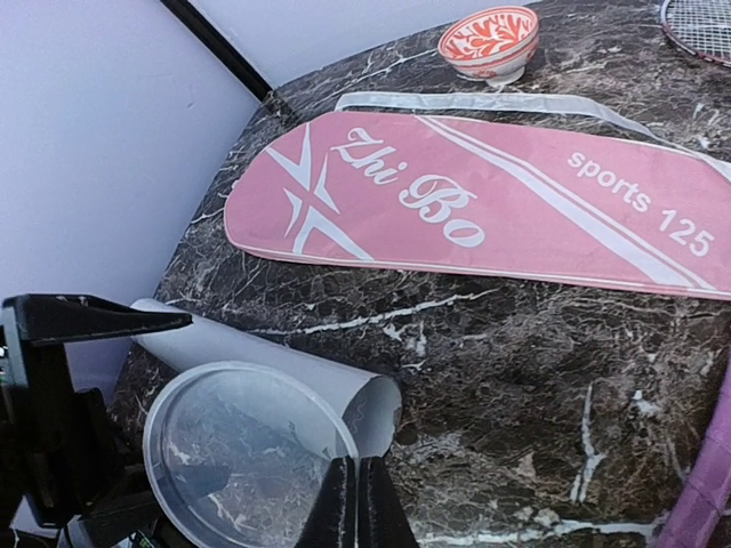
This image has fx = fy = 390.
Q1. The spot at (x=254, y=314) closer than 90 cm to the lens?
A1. Yes

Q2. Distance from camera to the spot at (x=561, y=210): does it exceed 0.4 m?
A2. No

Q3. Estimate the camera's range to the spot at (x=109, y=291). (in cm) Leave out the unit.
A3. 56.0

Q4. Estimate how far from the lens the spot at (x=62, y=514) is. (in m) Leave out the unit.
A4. 0.128

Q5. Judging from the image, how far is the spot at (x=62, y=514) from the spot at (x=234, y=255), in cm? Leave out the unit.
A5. 39.1

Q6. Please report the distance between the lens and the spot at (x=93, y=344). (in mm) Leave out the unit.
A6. 524

